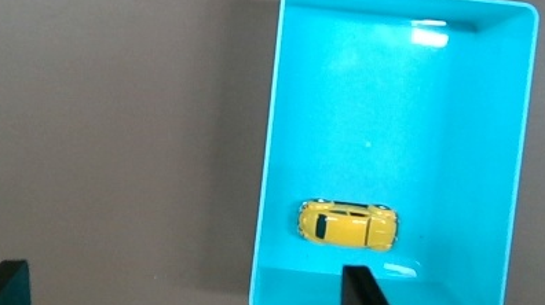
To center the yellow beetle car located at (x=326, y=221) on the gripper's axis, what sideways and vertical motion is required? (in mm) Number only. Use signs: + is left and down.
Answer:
[-123, 134]
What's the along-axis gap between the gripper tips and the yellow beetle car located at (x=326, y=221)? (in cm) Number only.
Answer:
38.9
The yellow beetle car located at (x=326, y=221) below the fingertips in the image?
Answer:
no
